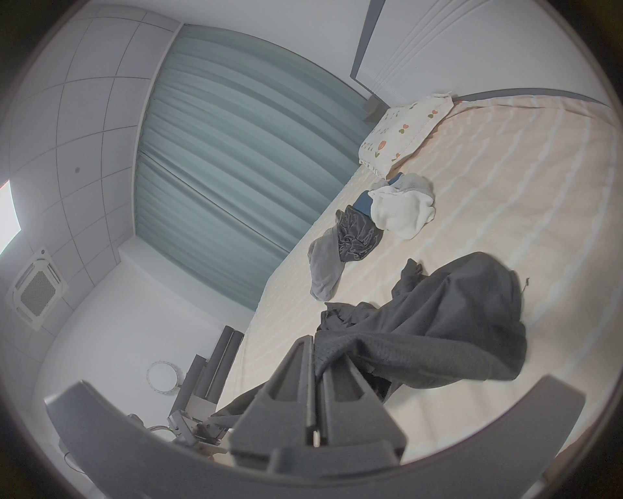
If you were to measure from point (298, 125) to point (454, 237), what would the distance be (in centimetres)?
149.3

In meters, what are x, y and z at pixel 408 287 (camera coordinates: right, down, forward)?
(0.167, 0.063, 0.260)

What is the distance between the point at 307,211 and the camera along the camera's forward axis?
1.688 metres

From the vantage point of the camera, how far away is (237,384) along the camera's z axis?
2.534 ft

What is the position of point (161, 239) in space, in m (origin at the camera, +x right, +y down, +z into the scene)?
(-2.488, -0.169, 2.210)

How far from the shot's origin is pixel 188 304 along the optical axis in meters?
2.315

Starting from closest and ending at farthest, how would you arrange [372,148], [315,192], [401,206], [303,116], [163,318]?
[401,206], [372,148], [303,116], [315,192], [163,318]

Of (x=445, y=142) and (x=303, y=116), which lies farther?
(x=303, y=116)

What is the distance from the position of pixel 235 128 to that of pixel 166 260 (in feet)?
8.379

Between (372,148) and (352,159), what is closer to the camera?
(372,148)

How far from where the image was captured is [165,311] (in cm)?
219.5

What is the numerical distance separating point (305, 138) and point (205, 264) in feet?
7.344

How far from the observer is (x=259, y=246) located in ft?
6.559

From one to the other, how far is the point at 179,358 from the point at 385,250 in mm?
3191

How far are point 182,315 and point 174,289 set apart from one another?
1.643 ft

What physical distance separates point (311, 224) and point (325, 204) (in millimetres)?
272

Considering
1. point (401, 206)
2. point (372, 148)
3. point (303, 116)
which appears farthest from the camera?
point (303, 116)

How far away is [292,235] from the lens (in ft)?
6.124

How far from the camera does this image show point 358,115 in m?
1.151

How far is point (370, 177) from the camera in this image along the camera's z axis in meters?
0.803

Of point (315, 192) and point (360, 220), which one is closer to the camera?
point (360, 220)

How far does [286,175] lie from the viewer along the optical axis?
150.7cm

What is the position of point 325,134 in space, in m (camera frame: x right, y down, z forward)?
(0.131, -0.996, 1.279)
